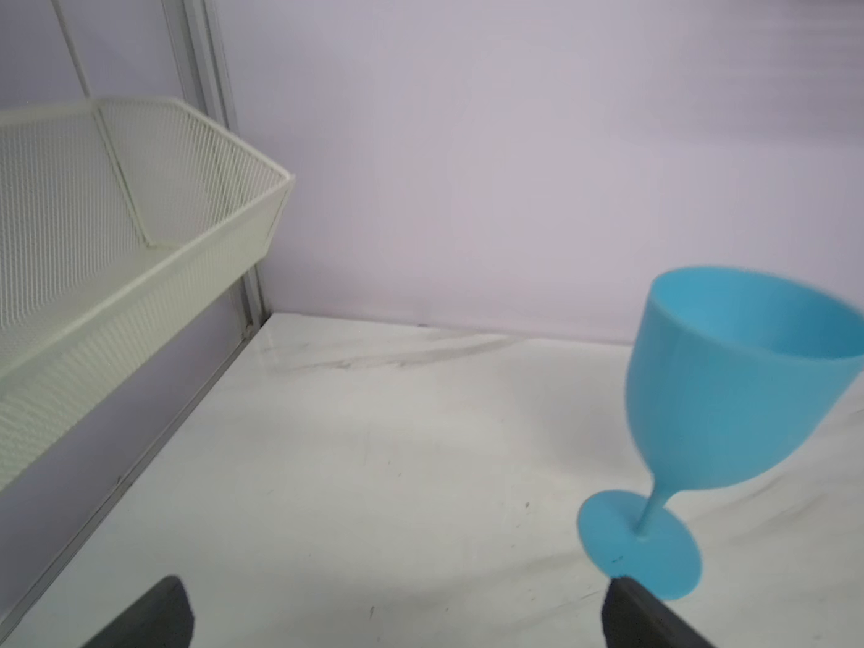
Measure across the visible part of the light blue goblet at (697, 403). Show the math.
Physical size ~ 18.7 cm
Edges: (585, 549), (792, 281)
Apparent size = sqrt((792 - 585)**2 + (549 - 281)**2) = 339 px
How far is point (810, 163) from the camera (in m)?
0.371
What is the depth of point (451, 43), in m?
0.391
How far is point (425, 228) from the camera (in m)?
0.487
